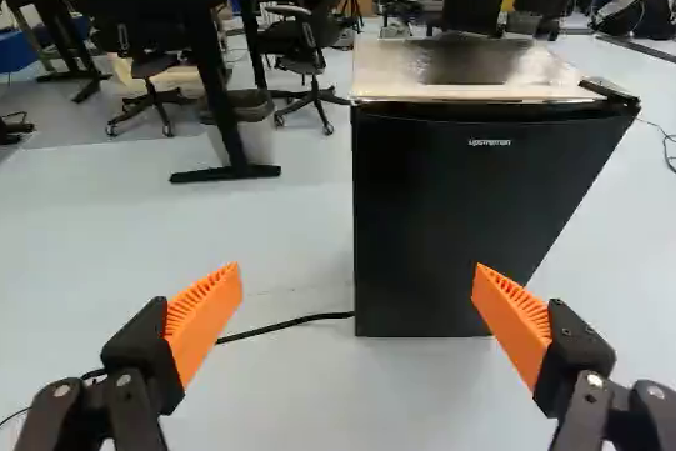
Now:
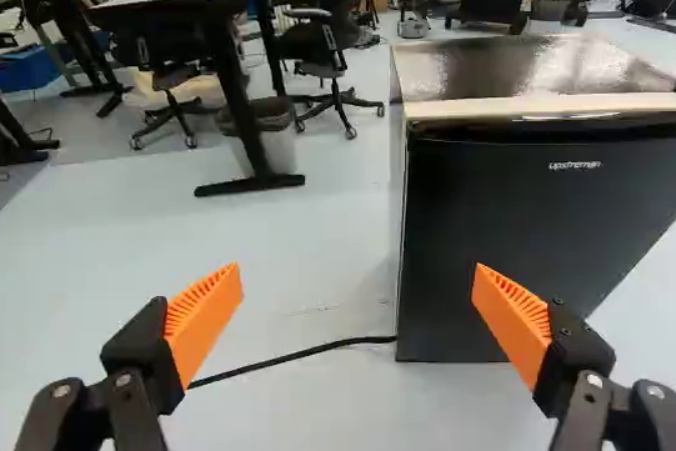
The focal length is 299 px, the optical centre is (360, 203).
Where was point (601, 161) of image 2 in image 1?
[511, 140]
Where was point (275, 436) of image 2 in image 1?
[236, 401]
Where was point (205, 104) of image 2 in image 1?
[184, 94]
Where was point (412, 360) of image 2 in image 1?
[371, 335]
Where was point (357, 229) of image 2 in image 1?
[328, 217]
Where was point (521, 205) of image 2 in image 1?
[452, 178]
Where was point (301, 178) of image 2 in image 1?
[277, 168]
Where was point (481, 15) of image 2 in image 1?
[460, 25]
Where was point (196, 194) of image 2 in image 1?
[171, 181]
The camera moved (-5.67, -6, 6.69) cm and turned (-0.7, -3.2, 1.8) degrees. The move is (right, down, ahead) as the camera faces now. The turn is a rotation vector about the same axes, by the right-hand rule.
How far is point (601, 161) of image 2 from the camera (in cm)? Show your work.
Same point in image 1: (511, 140)
Lens distortion: small
With the camera's turn undone = (511, 140) rotated by (0.7, 3.2, -1.8) degrees = (531, 129)
Parallax in x = 531 - 601 = -70 px
Pixels from centre = 531 - 360 = 171 px
Depth = (focal length × move right - pixels from centre × move ahead) / parallax = (299 × (-5.67) - 171 × 6.69) / (-70) = (-1695.33 - 1143.99) / (-70) = -2839.32 / (-70) = 40.6 cm
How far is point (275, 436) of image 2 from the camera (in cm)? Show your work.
Same point in image 1: (236, 401)
Lens distortion: small
With the camera's turn undone = (236, 401) rotated by (0.7, 3.2, -1.8) degrees = (262, 395)
Parallax in y = 395 - 436 = -41 px
Pixels from centre = 395 - 203 = 192 px
Depth = (focal length × move down - pixels from centre × move ahead) / parallax = (299 × (-6) - 192 × 6.69) / (-41) = (-1794 - 1284.48) / (-41) = -3078.48 / (-41) = 75.1 cm
